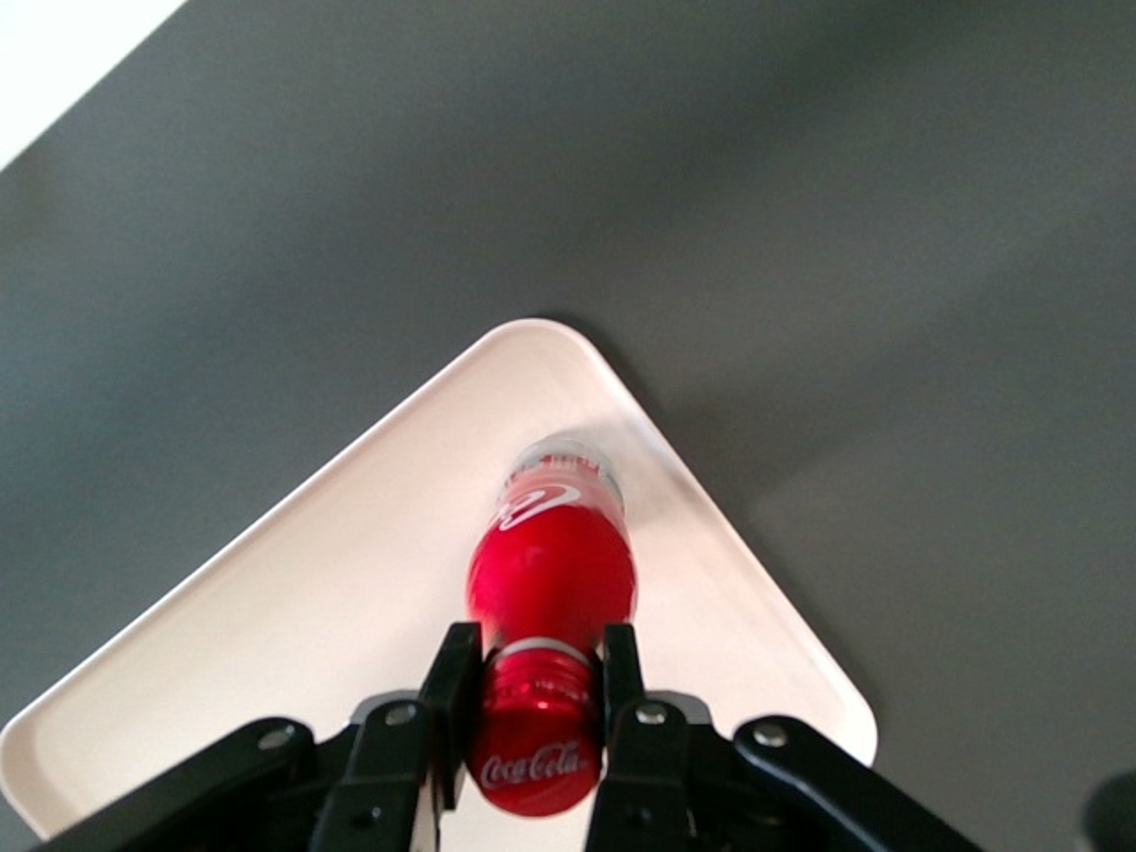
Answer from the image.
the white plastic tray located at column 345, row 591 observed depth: 0.319 m.
